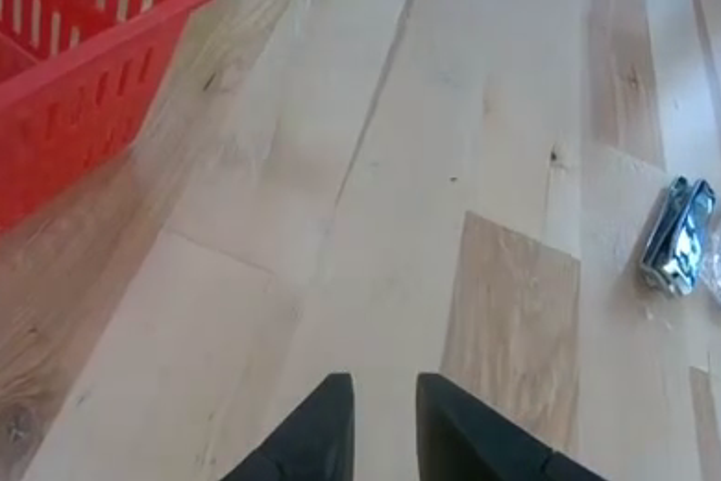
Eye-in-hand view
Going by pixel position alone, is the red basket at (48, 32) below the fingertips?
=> No
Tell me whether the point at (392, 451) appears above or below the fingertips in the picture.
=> Below
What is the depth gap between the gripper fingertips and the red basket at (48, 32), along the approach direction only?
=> 8.7 cm
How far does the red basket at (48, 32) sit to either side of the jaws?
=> Left by 9.3 cm
